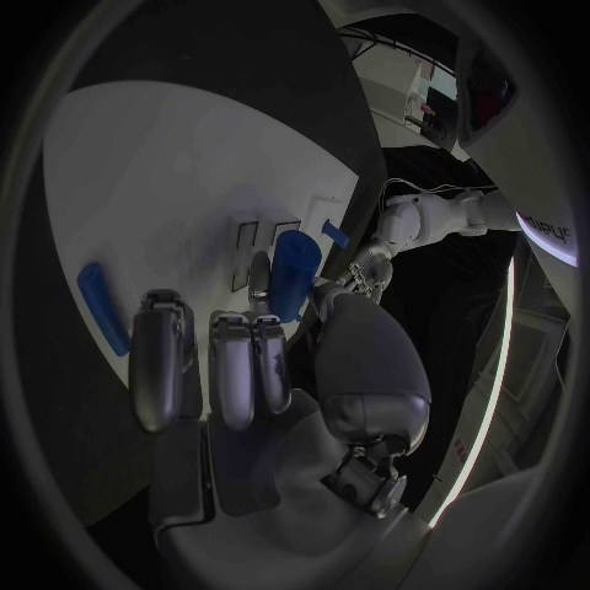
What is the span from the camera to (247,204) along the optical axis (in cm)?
12.3

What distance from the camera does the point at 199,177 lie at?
0.268 feet

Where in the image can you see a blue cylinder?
[293, 274]

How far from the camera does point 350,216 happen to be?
37.1 cm

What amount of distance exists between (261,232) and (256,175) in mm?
39

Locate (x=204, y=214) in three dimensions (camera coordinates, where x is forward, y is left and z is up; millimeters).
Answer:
(97, 58, 43)

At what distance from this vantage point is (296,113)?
10.9 cm

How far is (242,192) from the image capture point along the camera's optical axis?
4.45 inches

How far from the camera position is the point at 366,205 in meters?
0.45

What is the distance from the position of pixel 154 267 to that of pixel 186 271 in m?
0.03

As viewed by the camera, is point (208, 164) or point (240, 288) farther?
point (240, 288)

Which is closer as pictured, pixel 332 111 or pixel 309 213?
pixel 332 111

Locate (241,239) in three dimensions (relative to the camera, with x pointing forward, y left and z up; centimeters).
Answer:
(12.5, 3.9, 3.5)

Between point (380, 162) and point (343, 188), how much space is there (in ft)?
0.79

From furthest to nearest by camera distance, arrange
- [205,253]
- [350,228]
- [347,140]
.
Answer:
[350,228] → [347,140] → [205,253]

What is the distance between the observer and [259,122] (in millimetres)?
91

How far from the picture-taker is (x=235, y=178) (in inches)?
4.01

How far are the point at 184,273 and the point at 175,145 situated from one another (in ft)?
0.23
